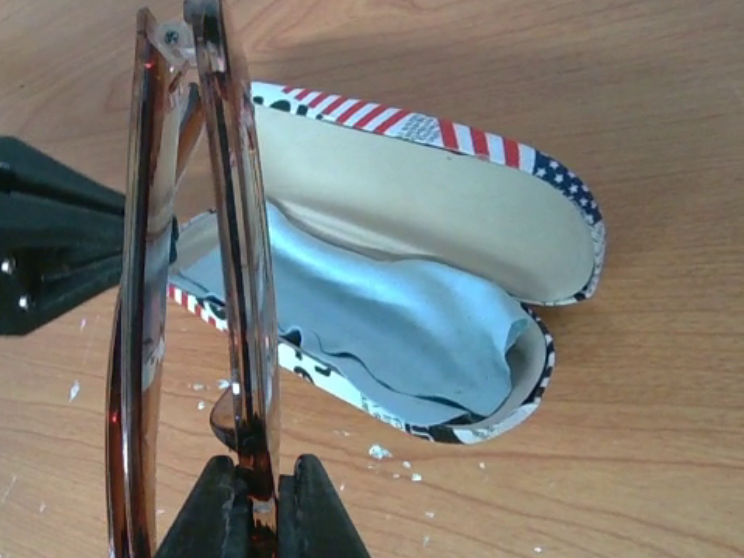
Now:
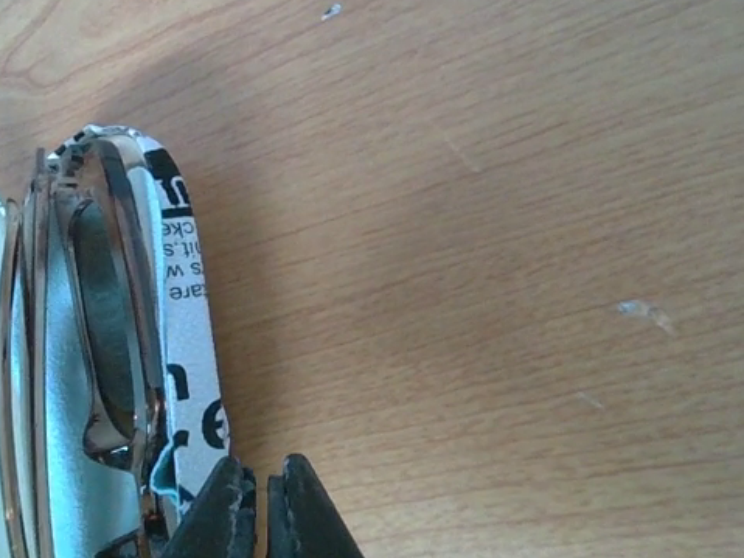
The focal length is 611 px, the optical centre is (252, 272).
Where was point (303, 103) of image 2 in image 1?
[628, 49]
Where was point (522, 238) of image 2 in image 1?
out of view
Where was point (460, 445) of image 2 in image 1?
[681, 282]
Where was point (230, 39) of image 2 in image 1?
out of view
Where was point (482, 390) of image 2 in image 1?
[708, 250]
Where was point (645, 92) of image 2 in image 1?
out of view
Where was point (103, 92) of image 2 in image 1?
[470, 20]
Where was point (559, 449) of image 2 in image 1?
out of view
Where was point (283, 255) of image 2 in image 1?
[582, 146]
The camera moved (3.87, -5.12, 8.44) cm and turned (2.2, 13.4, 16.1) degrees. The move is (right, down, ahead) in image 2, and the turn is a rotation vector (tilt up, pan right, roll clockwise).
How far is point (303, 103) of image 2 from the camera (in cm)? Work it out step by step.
In image 1: (628, 49)
Lens distortion: small
Without the rotation = (628, 49) rotated by (-2.2, -13.4, -16.1) degrees = (388, 28)
Disparity in x = 388 − 303 = 85 px
Pixels from centre = 388 − 252 = 136 px
Depth = (focal length × move right − pixels from centre × move ahead) ÷ disparity = (611 × 3.87 − 136 × 8.44) ÷ 85 = (2364.57 − 1147.84) ÷ 85 = 1216.73 ÷ 85 = 14.3 cm
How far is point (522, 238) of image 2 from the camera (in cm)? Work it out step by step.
In image 1: out of view, so can't triangulate
Depth ≈ 11.2 cm
